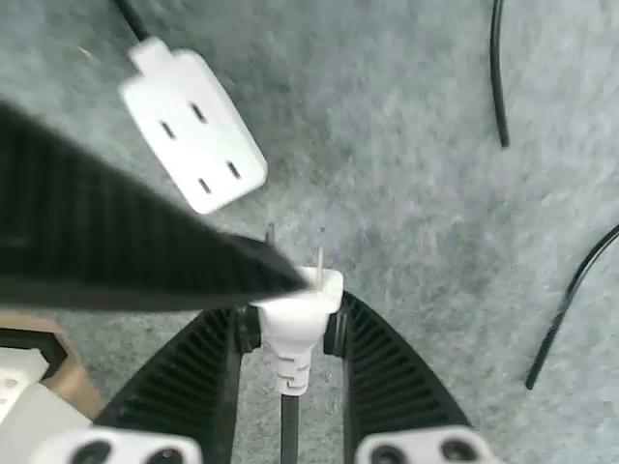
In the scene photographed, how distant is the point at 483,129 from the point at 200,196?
117 millimetres

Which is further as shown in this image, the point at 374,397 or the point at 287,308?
the point at 287,308

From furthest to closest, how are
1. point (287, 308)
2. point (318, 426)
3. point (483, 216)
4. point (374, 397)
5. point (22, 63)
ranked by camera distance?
point (318, 426) → point (483, 216) → point (22, 63) → point (287, 308) → point (374, 397)

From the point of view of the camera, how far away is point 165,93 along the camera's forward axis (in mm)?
141

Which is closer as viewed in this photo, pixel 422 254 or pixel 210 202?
pixel 210 202

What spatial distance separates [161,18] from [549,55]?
0.490 feet

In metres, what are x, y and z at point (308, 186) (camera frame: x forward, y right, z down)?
(0.180, -0.004, -0.019)

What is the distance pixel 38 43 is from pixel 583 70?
207 mm

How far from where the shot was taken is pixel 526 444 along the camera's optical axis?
253mm

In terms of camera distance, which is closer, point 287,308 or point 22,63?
point 287,308

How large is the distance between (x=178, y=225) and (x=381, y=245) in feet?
0.473

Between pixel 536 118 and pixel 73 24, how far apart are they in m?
0.180

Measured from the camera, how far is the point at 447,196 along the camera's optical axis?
190 millimetres

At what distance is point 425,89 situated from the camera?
0.566ft

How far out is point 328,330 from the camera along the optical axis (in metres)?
0.112

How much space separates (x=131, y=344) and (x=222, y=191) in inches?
3.44

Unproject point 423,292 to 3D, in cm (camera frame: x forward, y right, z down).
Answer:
(20.5, 4.9, 2.8)

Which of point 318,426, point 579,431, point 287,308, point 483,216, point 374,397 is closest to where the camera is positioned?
point 374,397

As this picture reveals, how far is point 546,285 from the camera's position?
0.215m

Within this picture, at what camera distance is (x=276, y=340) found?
4.40 inches

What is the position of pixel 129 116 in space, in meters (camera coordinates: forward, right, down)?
(0.160, -0.069, -0.042)

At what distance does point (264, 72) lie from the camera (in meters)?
0.162

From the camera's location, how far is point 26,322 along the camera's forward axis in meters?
0.182
